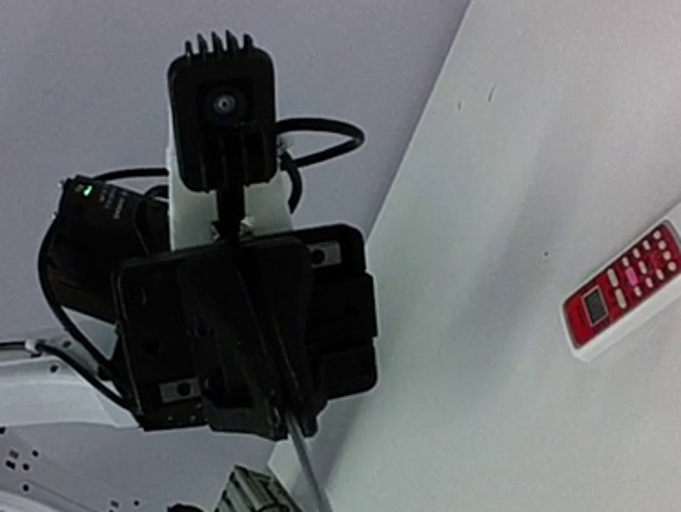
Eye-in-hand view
how far between the spot at (x=44, y=84) and the spot at (x=152, y=469)
(Unit: cm)

~48.7 cm

Can you tell how far the spot at (x=152, y=469) is from the camera, in cm?

~73.6 cm

If I'm looking through this camera, how far away is the spot at (x=44, y=84), in cm?

~64.8 cm

